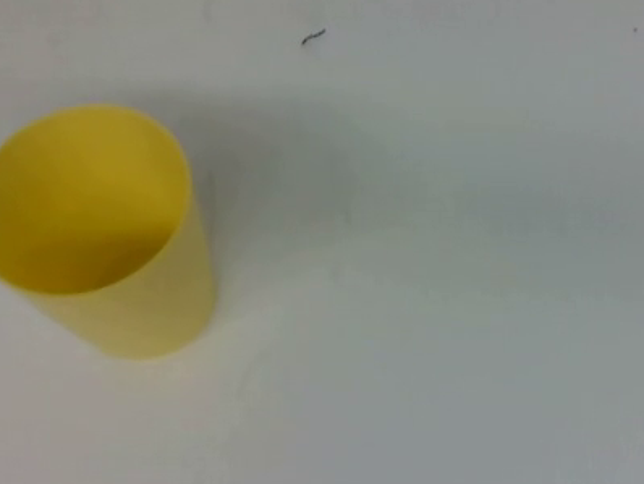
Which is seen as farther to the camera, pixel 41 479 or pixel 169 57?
pixel 169 57

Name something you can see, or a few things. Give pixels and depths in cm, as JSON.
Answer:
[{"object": "cup", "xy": [96, 233], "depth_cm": 40.7}]

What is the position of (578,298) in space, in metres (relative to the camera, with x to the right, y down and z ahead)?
(0.105, 0.023, 0.397)

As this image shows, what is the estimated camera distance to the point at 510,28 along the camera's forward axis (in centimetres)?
46.0

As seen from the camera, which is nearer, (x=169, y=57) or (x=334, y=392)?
(x=334, y=392)

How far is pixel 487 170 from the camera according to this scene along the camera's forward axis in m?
0.428

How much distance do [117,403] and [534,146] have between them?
0.209 metres

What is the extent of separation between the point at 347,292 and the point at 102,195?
0.347 ft

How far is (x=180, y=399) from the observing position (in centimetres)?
39.7

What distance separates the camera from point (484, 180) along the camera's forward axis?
0.426 m

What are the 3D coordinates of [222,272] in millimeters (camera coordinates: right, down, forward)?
(-42, 13, 419)

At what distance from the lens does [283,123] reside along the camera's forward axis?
449mm

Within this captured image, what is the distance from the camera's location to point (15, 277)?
35.0 cm

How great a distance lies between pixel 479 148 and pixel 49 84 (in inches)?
7.99

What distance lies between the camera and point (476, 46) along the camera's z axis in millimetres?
457

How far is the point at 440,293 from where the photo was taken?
404mm

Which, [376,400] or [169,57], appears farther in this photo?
[169,57]

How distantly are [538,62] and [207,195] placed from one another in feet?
0.531
